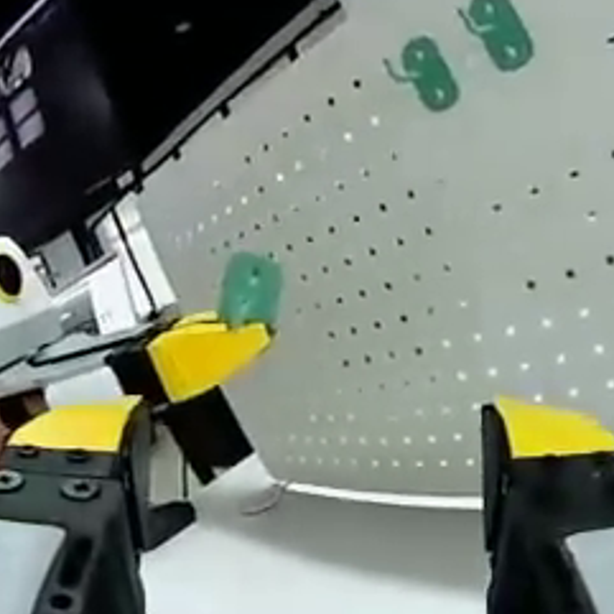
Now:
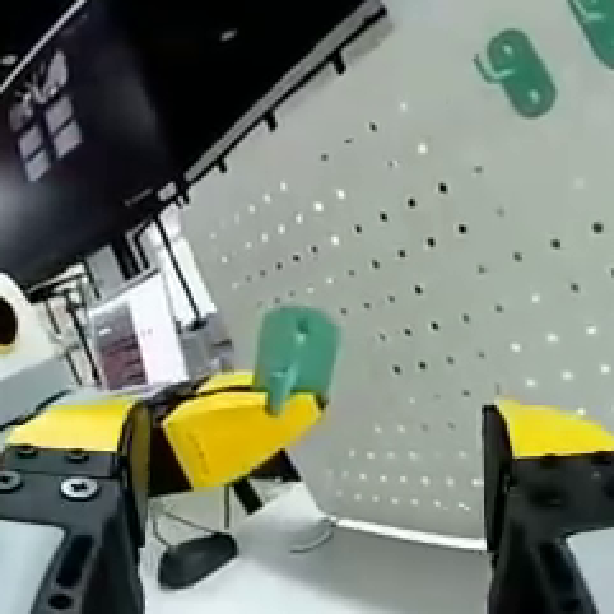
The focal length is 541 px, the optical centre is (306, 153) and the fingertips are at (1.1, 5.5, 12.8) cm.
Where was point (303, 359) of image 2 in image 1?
[255, 295]
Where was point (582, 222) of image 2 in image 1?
[513, 189]
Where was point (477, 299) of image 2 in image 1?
[404, 267]
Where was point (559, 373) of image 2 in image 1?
[481, 331]
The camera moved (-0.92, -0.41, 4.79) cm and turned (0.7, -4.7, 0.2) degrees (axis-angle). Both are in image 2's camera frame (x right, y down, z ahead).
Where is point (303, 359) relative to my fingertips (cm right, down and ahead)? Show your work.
Same point in image 1: (255, 295)
Lens distortion: too large to triangulate
Estimated depth ≈ 16.9 cm
Right of the camera ≈ -0.1 cm
Down from the camera ≈ 6.8 cm
Offset = (right, down, depth) - fingertips = (-0.1, 6.8, 16.9) - (1.1, 5.5, 12.8) = (-1.2, 1.3, 4.1) cm
If I closed now, would that point be between the fingertips? no
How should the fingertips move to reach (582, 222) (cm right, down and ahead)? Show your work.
Same point in image 1: (513, 189)
Lens distortion: too large to triangulate
Estimated depth ≈ 24.1 cm
Right of the camera ≈ 13.6 cm
Down from the camera ≈ 3.4 cm
Offset = (right, down, depth) - fingertips = (13.6, 3.4, 24.1) - (1.1, 5.5, 12.8) = (12.5, -2.1, 11.3) cm
If I closed now, would that point be between the fingertips? no
